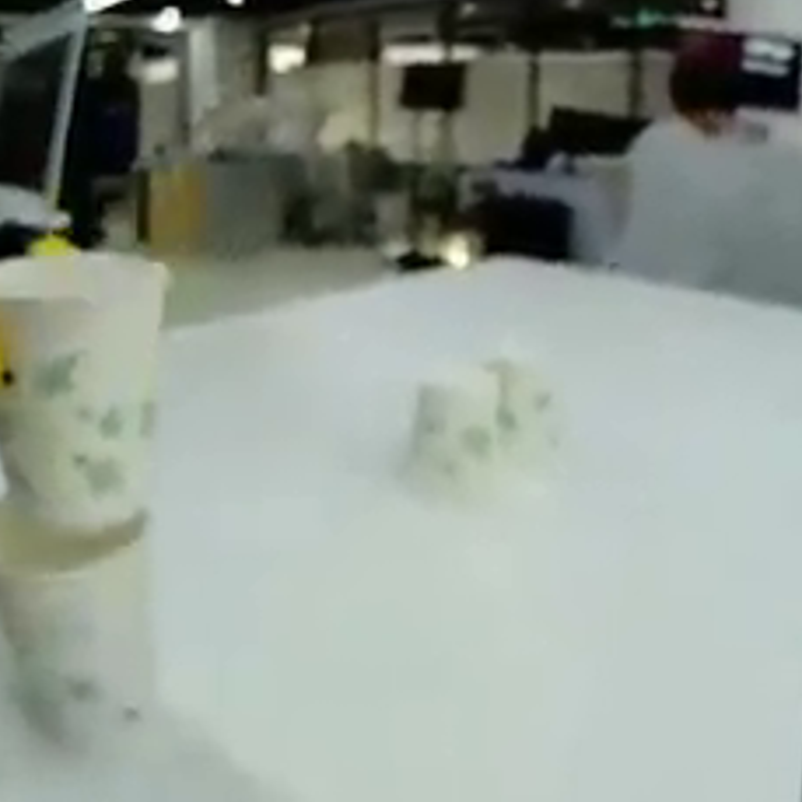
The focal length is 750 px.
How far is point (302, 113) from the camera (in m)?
5.682
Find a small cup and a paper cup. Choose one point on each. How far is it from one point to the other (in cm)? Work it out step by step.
Small cup: at (453, 422), depth ~ 46.2 cm
Paper cup: at (64, 597), depth ~ 23.0 cm
Offset across the image ~ 16.2 cm
Depth offset = 46.2 - 23.0 = 23.2 cm
Total distance = sqrt(offset across the image**2 + depth offset**2) = sqrt(16.2**2 + 23.2**2) = 28.3 cm
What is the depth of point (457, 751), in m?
0.267
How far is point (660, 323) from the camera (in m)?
0.940
